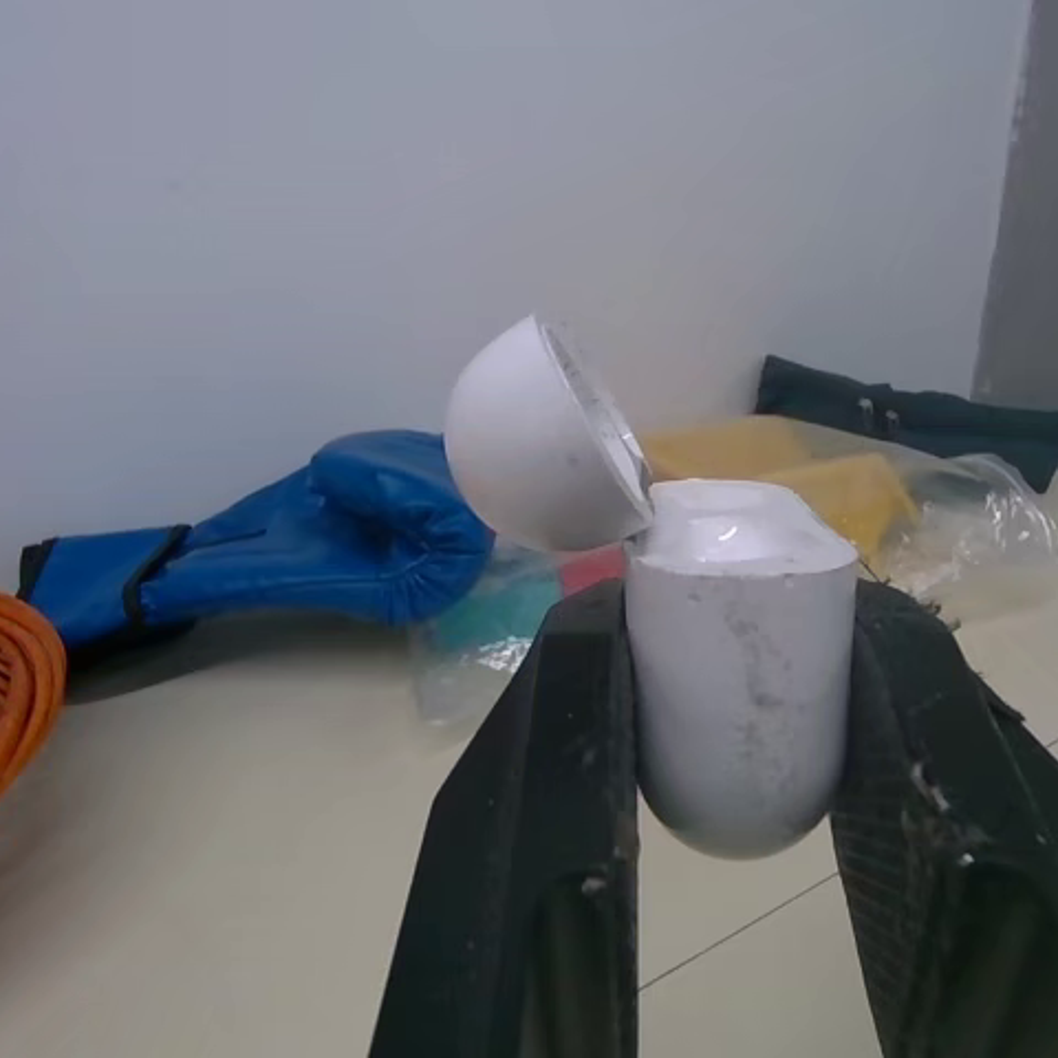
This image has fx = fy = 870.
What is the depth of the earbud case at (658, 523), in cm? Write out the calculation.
Real size: about 5.0 cm
Endpoints: (534, 318), (828, 803)
Apparent size = sqrt((828 - 534)^2 + (803 - 318)^2) = 567 px
Distance = focal length * real size / apparent size = 870 * 5.0 / 567 = 7.7 cm
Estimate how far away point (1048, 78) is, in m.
0.83
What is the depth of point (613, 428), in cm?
8.1
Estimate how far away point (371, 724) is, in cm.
41.4
